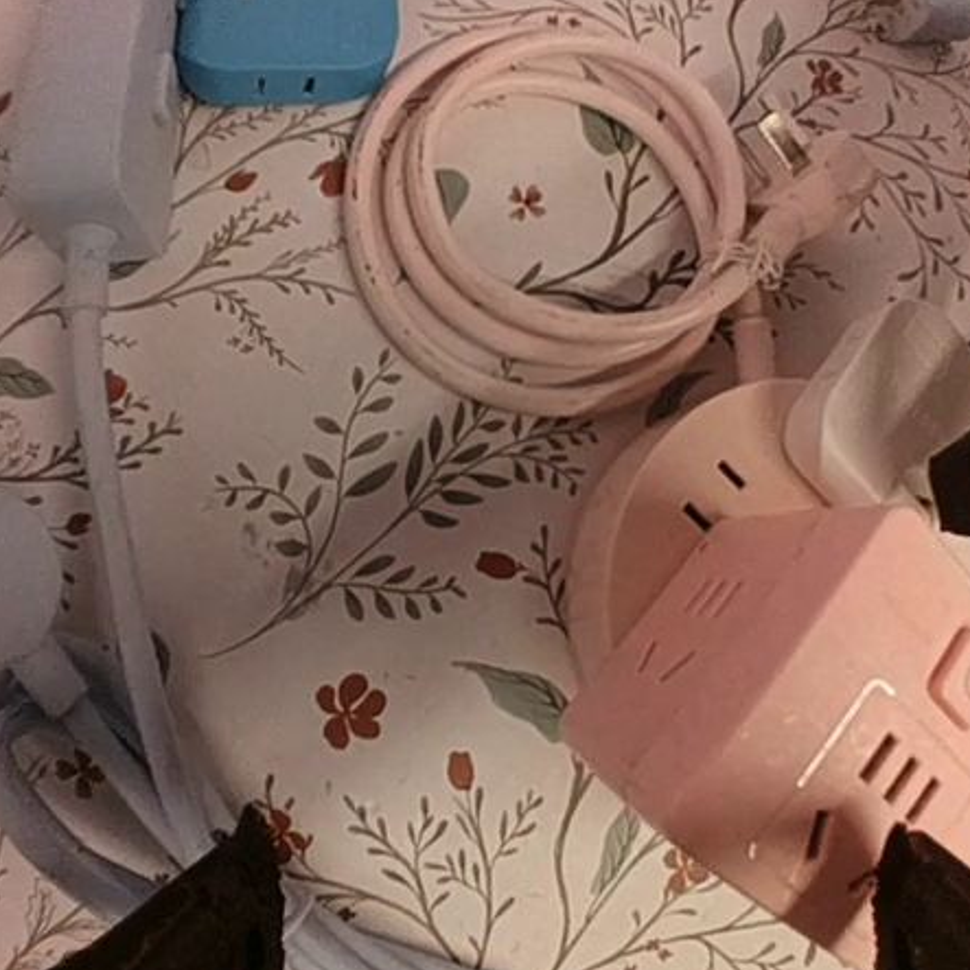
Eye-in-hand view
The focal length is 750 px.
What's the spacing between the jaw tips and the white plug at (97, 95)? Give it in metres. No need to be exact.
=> approximately 0.17m
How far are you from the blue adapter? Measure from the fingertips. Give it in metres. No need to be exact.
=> approximately 0.19m
